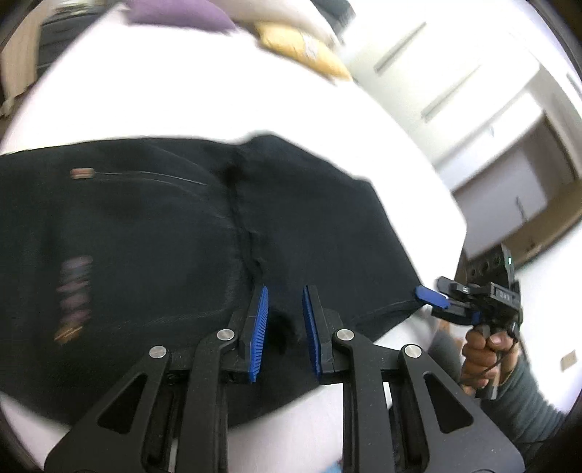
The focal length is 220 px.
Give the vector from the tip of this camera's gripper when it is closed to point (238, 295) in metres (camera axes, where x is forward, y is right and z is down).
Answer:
(0.043, -0.037, 0.011)

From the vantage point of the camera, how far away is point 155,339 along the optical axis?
122 millimetres

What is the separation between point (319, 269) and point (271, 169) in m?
0.132

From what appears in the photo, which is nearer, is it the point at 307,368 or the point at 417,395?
the point at 417,395

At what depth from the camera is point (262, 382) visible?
0.498ft

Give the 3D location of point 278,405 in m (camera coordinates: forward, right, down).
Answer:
(0.147, -0.006, 0.136)

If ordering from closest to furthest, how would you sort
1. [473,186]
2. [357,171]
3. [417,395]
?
[417,395] < [357,171] < [473,186]

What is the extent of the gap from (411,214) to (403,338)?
14.91 inches

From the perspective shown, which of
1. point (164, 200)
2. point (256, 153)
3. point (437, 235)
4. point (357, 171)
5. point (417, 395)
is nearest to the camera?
point (417, 395)

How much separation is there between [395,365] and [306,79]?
0.921 meters

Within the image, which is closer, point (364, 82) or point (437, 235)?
point (437, 235)

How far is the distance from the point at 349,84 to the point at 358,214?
1358 millimetres

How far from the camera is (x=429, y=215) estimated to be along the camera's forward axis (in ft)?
2.166

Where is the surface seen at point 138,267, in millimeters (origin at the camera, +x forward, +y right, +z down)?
(138, -108, 22)

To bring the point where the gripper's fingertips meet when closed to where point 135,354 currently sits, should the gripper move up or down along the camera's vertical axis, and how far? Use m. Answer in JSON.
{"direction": "down", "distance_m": 0.040}

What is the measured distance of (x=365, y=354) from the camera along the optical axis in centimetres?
6.7

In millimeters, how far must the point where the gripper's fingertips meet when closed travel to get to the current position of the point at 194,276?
77

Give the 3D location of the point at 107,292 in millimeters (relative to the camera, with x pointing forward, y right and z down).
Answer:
(117, -123, 37)

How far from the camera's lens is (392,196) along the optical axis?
1.701 ft

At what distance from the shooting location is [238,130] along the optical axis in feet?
0.974

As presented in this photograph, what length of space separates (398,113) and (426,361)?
10.132 feet

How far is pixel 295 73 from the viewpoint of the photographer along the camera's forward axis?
683 millimetres

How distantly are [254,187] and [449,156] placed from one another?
3.041m

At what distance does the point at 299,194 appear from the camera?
0.277m

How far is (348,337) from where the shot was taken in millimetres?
77

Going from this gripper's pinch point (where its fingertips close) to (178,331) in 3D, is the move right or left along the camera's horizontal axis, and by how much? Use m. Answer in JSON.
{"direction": "left", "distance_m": 0.074}

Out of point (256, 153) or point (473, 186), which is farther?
point (473, 186)
